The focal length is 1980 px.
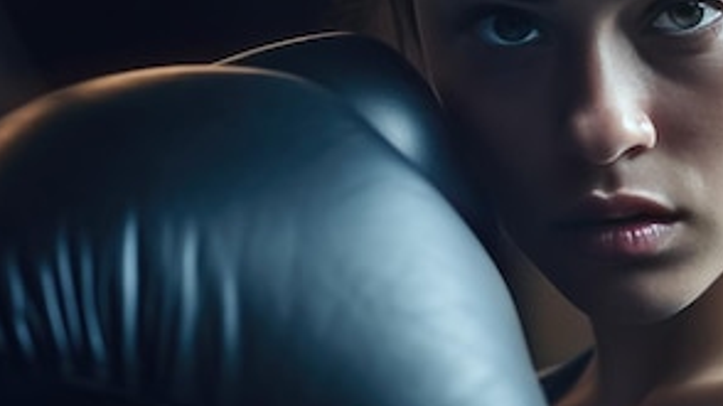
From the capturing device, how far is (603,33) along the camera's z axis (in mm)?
1003

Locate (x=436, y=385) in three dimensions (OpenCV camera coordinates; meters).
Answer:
(0.03, 0.07, 0.80)

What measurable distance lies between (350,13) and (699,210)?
48 centimetres

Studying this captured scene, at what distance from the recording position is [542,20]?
3.36 feet

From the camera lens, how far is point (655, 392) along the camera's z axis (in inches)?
48.4

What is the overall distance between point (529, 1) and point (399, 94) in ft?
0.28

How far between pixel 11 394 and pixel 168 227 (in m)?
0.10

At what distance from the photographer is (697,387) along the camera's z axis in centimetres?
119

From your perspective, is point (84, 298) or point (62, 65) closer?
point (84, 298)

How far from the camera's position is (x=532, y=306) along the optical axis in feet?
15.6

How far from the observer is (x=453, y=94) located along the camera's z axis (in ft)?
3.62

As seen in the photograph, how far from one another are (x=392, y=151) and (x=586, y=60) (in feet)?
0.56

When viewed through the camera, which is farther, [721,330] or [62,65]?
[62,65]

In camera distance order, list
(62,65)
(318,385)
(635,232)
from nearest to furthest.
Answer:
(318,385) < (635,232) < (62,65)

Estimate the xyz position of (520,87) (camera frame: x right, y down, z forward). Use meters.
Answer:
(0.08, -0.06, 1.04)

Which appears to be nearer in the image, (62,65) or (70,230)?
(70,230)

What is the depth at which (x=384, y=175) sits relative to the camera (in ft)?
2.79

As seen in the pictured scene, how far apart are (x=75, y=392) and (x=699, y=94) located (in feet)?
1.26

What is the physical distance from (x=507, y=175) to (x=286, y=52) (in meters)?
0.14

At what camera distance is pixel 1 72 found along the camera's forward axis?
6539 millimetres

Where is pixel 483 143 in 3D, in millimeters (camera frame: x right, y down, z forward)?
(66, -32, 1073)

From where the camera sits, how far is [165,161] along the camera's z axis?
834 mm

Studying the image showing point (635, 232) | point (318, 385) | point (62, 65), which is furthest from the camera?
point (62, 65)
